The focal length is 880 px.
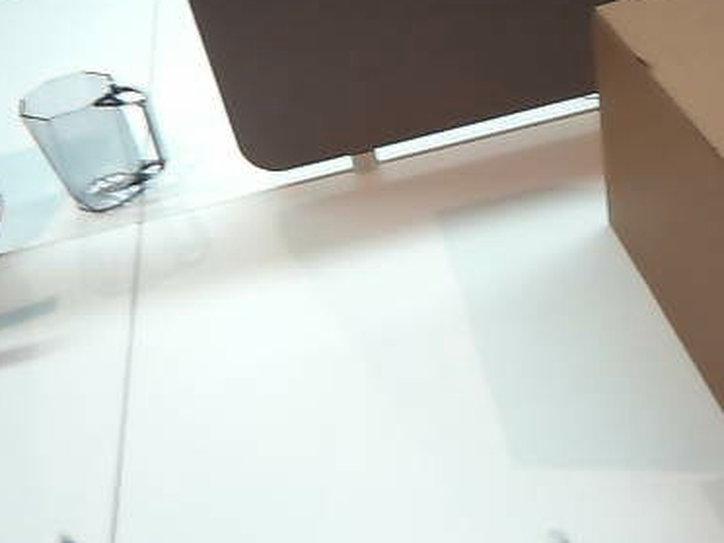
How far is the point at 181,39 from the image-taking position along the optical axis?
1079 millimetres

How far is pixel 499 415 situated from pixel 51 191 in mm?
519

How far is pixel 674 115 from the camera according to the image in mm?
445

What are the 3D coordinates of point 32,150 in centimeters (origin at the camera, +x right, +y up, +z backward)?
(-34.0, 12.5, -92.4)

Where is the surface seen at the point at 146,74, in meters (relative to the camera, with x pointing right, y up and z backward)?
(-0.246, 0.226, -1.015)

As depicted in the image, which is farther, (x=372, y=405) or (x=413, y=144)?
(x=413, y=144)

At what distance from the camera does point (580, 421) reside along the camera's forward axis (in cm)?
51.7

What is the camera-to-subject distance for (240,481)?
1.757ft

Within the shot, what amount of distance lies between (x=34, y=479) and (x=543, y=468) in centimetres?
31.7

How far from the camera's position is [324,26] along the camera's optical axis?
0.67 metres

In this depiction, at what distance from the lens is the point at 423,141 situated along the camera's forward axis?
2.584 ft

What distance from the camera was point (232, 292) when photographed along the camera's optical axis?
0.68 metres

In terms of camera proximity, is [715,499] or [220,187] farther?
[220,187]

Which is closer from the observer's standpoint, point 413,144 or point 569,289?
point 569,289

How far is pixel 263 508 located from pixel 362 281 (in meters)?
0.20

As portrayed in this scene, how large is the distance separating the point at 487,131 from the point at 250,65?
0.738ft

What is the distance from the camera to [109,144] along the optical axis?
0.77 metres

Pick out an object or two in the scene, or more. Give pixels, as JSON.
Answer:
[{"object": "clear glass mug", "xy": [96, 137]}]
